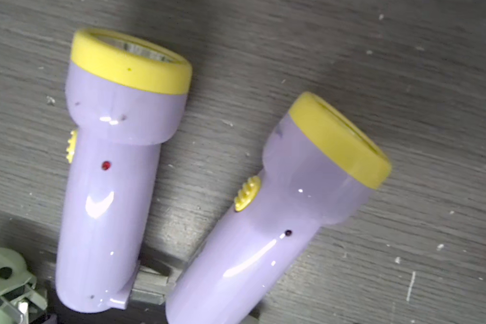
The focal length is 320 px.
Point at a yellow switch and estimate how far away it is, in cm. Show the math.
Position in the image: (249, 191)
Opposite edges: (236, 210), (258, 176)
Span in the image = √((258 - 236)² + (210 - 176)²) = 40 px
True span ≈ 1.6 cm
Depth = focal length · true span / span in the image = 320 · 1.6 / 40 = 12.8 cm
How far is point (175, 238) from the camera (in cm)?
17.7
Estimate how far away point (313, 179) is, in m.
0.116
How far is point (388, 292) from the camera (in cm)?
17.0
